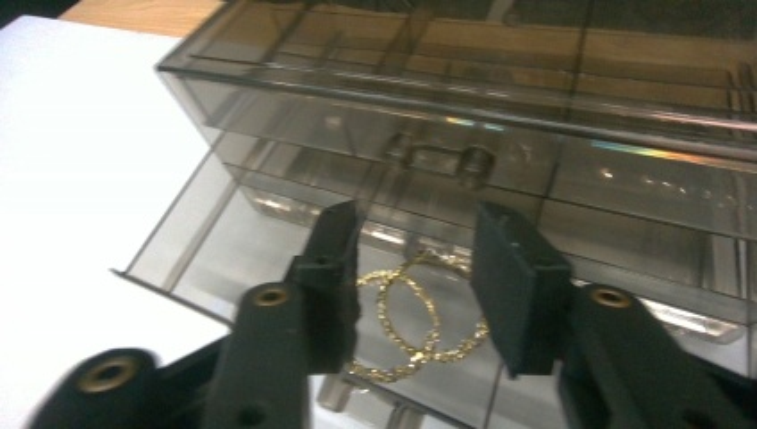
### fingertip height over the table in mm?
86mm.

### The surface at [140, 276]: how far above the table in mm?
0mm.

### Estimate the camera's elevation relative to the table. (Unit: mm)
183mm.

